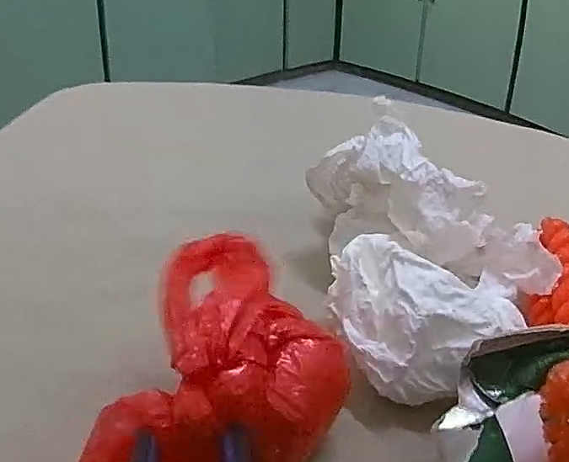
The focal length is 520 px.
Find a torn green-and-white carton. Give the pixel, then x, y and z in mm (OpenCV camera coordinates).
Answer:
[492, 452], at (57, 54, 118)

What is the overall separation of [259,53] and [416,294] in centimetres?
213.8

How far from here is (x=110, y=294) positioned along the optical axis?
0.206m

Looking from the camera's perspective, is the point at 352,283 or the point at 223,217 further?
the point at 223,217

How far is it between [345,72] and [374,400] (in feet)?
8.349

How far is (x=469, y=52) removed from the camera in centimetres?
212.3

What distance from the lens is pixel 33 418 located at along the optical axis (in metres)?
0.148

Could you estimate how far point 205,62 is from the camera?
1.928 meters

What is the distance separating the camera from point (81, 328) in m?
0.187

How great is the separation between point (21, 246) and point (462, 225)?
20.2 centimetres

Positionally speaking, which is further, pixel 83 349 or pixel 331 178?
pixel 331 178

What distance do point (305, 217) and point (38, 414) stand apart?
0.545 feet

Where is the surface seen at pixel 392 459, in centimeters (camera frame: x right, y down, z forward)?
(3.6, 7.0, 14.9)

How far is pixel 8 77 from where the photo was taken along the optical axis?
4.381 feet

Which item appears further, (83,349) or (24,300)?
(24,300)

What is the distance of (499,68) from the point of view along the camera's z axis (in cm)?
205.9

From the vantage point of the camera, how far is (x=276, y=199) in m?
0.284

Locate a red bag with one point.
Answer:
(238, 374)

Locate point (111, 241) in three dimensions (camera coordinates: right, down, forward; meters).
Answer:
(-0.083, 0.004, 0.240)
